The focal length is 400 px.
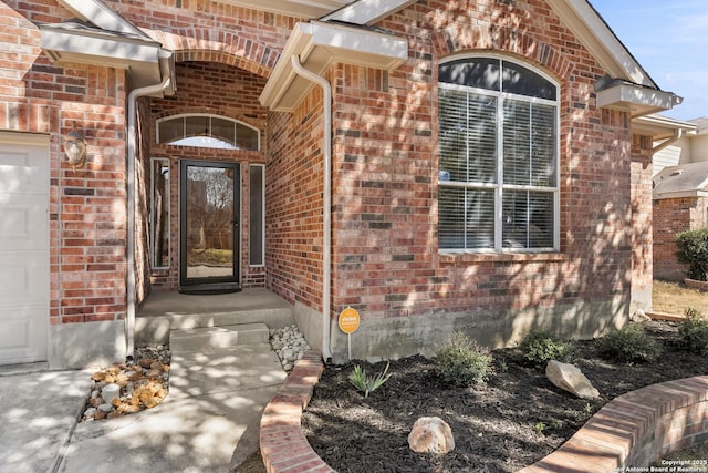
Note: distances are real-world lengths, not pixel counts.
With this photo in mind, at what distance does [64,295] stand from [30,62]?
92.8 inches

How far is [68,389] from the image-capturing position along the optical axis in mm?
3627

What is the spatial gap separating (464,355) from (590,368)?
1574 millimetres

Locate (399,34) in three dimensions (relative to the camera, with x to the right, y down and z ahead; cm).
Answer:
(52, -226, 447)

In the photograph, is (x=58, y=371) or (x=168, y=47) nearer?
(x=58, y=371)

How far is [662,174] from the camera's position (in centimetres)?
1516

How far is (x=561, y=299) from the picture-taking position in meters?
5.31

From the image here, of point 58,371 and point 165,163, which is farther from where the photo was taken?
point 165,163

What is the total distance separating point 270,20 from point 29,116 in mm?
3125

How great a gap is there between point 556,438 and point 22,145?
5.56m

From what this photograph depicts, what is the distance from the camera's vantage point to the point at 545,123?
541 cm

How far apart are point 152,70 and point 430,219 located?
11.3 feet

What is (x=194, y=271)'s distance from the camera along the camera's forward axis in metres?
7.03

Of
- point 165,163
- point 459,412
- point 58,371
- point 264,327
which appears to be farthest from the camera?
point 165,163

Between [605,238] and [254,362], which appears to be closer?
[254,362]

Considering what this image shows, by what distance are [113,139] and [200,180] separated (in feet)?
9.32

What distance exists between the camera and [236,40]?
527cm

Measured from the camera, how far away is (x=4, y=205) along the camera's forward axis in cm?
409

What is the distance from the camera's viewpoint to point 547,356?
4043mm

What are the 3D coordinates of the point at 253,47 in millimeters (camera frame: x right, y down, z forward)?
(-1348, -2547, 5352)

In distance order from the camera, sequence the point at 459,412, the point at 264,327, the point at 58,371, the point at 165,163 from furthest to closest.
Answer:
the point at 165,163, the point at 264,327, the point at 58,371, the point at 459,412

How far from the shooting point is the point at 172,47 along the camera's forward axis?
499 centimetres

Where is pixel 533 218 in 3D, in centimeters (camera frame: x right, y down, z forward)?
(242, -24, 536)
